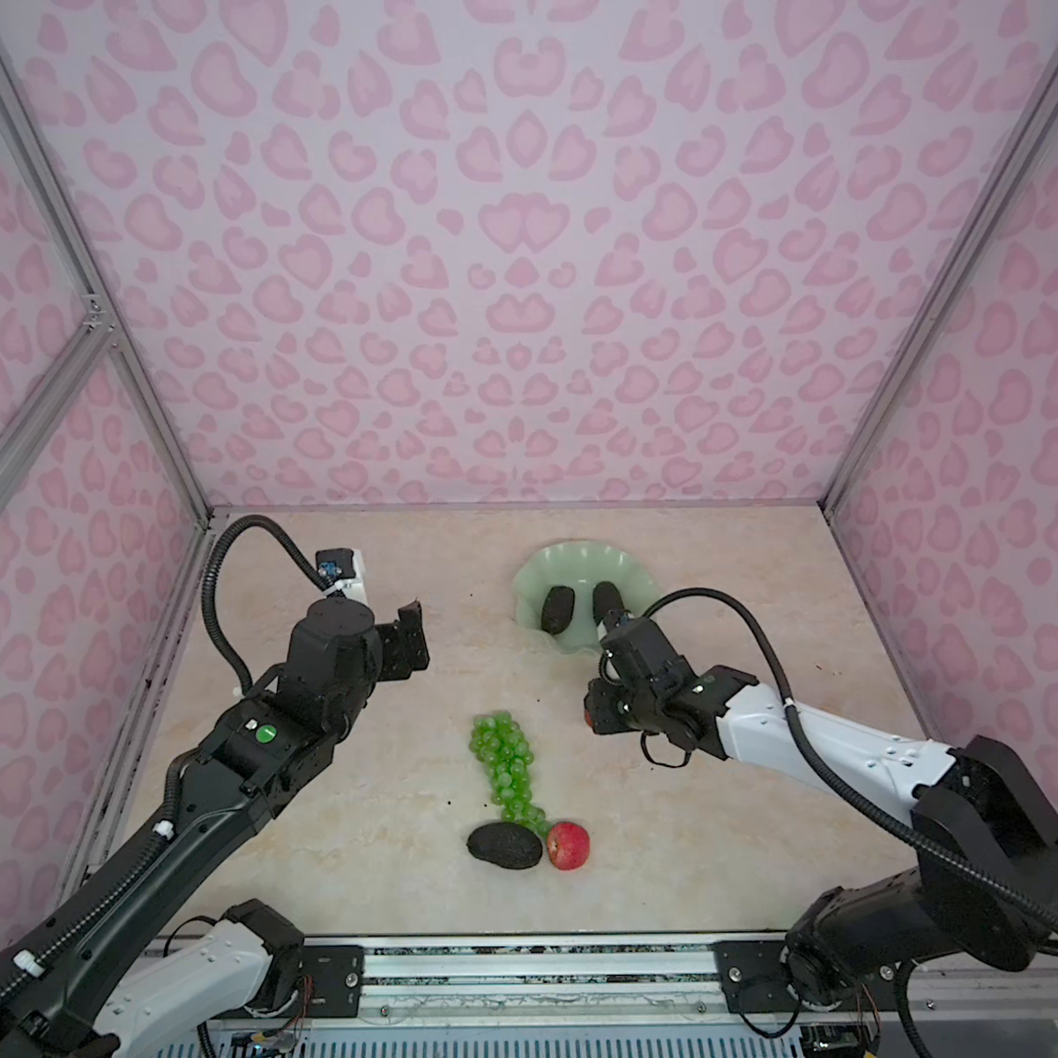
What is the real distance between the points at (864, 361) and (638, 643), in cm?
69.4
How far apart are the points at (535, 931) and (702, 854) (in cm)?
23.4
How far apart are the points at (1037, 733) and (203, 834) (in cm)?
97.0
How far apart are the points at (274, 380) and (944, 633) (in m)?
1.108
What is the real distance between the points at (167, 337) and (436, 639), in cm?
61.7
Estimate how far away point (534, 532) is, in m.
1.201
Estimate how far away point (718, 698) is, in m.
0.620
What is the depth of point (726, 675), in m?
0.647
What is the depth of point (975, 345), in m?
0.913
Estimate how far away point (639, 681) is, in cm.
69.9
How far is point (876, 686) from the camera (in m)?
0.998
